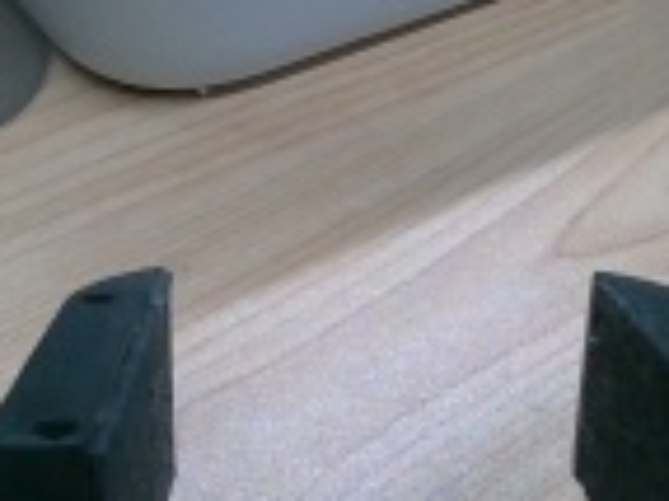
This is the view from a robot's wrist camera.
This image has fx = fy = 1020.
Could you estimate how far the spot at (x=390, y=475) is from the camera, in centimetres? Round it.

14 cm.

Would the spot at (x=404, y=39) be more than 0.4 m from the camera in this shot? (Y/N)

N.

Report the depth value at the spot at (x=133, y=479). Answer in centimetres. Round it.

8 cm.

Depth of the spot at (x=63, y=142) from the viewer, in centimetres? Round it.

19 cm.

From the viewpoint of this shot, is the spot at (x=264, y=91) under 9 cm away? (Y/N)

N.

